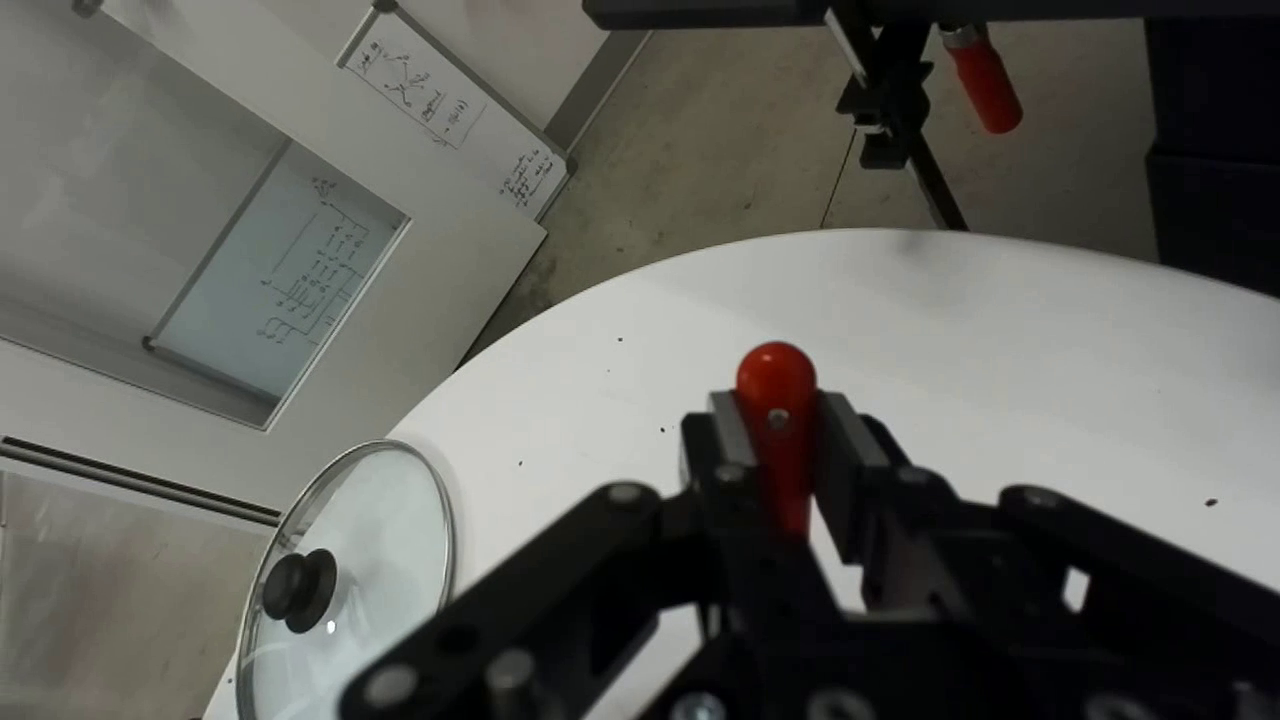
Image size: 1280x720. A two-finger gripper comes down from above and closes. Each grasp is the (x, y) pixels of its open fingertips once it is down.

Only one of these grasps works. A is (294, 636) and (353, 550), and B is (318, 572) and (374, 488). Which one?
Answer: A

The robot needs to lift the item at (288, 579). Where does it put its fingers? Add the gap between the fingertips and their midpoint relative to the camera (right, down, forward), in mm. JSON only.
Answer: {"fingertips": [[302, 650], [339, 538]], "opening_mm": 79, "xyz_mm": [-231, 169, 533]}

